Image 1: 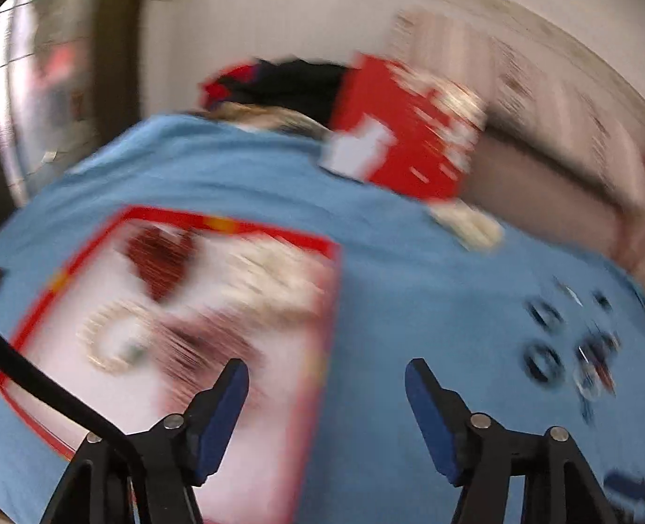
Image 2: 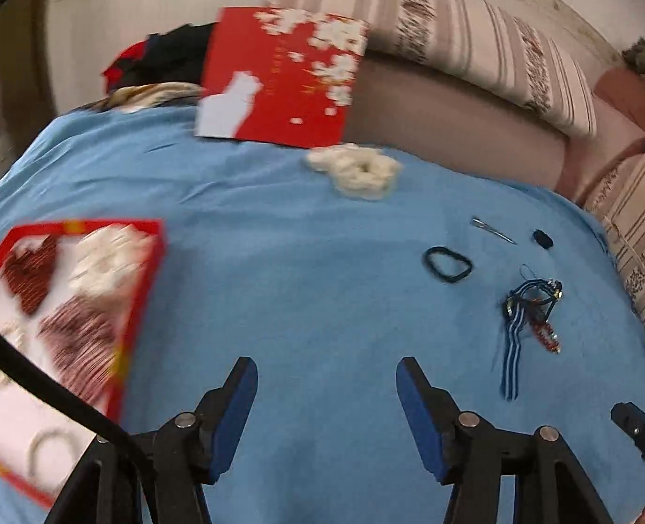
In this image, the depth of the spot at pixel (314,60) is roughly 36.0 cm.
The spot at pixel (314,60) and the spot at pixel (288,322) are 38.2 cm apart.
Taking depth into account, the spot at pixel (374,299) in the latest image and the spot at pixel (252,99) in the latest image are 35.4 cm apart.
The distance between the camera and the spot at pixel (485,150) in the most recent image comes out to 50.2 cm.
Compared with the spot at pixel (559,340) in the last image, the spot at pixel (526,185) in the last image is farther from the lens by 25.7 cm.
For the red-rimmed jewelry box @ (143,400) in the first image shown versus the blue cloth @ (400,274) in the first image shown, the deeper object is the blue cloth.
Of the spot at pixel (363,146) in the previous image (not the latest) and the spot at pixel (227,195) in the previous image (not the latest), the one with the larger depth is the spot at pixel (363,146) in the previous image (not the latest).
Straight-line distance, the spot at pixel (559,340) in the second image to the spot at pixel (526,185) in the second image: 41.2 cm.
